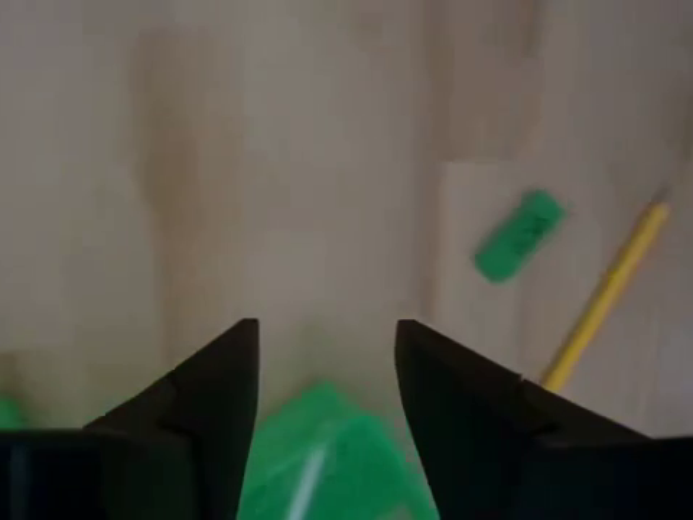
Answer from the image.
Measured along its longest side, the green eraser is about 5 centimetres.
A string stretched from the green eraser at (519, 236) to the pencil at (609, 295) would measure 7 centimetres.
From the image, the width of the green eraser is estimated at 2 centimetres.
